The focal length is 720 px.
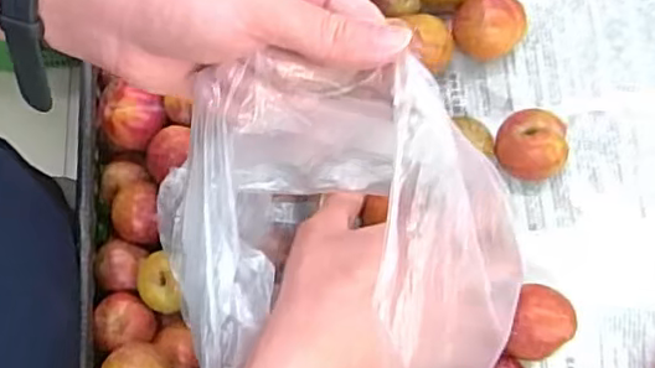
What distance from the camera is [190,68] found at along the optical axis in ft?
1.037

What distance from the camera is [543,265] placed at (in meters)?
0.503

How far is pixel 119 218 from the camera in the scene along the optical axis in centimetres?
47.0

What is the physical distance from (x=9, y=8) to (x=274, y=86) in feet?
0.416

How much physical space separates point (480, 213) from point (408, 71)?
0.106 m

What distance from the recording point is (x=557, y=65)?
0.534 m

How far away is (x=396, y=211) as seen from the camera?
312 millimetres

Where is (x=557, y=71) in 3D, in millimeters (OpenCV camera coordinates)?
(148, -75, 532)

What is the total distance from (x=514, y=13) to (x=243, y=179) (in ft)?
0.767

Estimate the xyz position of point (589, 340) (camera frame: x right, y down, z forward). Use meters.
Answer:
(0.158, 0.099, 0.495)

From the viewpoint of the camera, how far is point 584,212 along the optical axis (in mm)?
505

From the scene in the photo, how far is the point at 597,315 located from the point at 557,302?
45 millimetres

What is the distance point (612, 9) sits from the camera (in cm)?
53.4

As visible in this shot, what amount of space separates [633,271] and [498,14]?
0.604ft

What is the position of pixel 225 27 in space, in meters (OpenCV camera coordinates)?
(-0.041, -0.061, 0.284)

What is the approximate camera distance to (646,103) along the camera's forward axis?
51.0 centimetres

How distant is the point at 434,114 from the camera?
30.9cm

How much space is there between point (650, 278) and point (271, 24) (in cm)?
32.4
